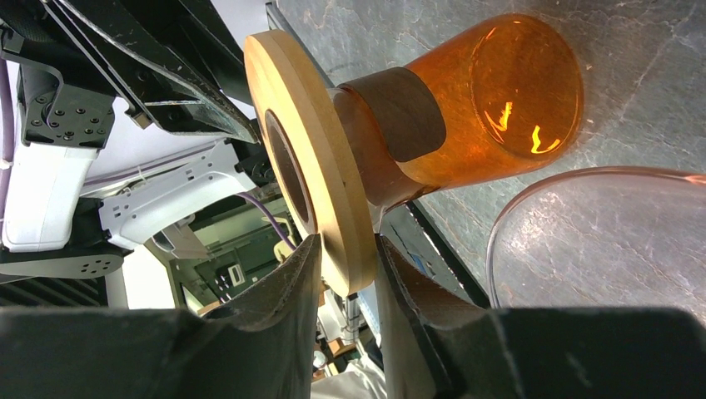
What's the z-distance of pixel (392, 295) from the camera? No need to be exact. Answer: Pixel (392, 295) sits 9 cm from the camera.
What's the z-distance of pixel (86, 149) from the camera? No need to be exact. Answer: Pixel (86, 149) sits 32 cm from the camera.
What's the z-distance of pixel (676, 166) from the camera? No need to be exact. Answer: Pixel (676, 166) sits 15 cm from the camera.
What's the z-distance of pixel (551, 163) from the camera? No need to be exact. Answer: Pixel (551, 163) sits 20 cm from the camera.
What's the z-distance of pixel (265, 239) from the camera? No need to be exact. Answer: Pixel (265, 239) sits 581 cm from the camera.
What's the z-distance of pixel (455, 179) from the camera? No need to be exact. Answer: Pixel (455, 179) sits 17 cm from the camera.
